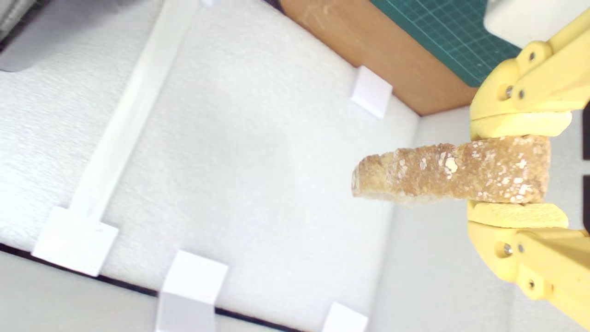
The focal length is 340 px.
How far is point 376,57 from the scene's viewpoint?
0.60 m

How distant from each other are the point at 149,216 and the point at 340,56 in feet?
1.41

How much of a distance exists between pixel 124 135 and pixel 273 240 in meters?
0.27

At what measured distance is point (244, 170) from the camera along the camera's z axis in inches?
20.74

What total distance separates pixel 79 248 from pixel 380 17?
1.723ft

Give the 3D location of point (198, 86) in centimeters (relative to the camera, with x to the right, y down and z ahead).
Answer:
(-12.5, -13.0, 49.7)

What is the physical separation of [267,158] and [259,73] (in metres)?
0.14

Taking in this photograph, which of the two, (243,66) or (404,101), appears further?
(404,101)

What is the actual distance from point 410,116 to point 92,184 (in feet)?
1.88

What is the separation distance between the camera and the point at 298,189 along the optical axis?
567 mm

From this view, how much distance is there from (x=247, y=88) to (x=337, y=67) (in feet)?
0.59

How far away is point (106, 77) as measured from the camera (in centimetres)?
43.6

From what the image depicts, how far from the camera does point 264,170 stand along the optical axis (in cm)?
54.1

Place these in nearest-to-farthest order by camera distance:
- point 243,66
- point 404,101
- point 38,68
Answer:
point 38,68 < point 243,66 < point 404,101

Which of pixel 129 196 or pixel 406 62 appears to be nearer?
pixel 129 196

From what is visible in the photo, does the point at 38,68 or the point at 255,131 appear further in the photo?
the point at 255,131

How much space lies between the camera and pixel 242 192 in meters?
0.52

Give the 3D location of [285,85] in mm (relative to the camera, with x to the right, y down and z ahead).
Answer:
(1, -149, 563)

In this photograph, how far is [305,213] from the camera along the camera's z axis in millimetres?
573

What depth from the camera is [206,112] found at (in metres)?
0.50

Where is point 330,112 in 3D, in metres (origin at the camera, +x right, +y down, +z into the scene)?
(0.081, -0.113, 0.601)

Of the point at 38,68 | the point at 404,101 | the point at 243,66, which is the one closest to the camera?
the point at 38,68

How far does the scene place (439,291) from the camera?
552 millimetres
